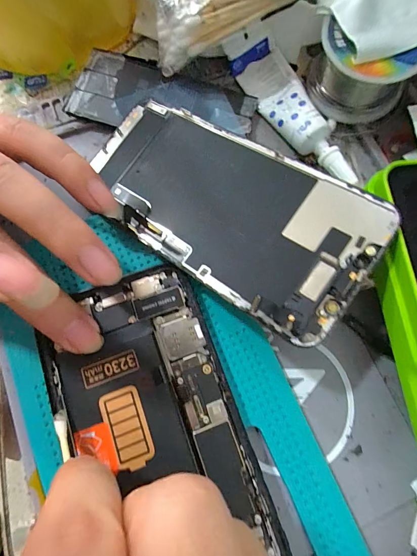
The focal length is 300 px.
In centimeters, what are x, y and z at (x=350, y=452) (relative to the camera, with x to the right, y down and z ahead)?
(6.4, 7.8, 13.3)

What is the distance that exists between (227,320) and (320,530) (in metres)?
0.092

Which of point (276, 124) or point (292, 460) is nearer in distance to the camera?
point (292, 460)

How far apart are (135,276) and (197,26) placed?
5.23 inches

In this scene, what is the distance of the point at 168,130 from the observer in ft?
0.504

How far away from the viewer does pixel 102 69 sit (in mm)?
170

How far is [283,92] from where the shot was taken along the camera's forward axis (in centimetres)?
17.1

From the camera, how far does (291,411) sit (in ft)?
0.435

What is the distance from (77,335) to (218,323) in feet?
0.203

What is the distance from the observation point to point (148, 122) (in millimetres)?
158

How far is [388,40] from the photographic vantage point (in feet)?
0.474

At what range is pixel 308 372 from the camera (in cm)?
14.1

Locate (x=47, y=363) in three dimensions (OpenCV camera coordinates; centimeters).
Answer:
(-7.0, 3.7, 12.8)

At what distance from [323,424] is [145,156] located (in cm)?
15.6

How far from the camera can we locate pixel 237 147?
14.4 cm

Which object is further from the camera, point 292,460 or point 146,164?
point 146,164

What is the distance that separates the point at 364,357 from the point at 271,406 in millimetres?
53

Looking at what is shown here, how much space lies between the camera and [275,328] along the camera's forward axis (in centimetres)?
11.6

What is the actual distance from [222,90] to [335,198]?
0.340 feet

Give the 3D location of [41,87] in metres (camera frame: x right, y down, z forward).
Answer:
(-0.102, -0.117, 0.182)
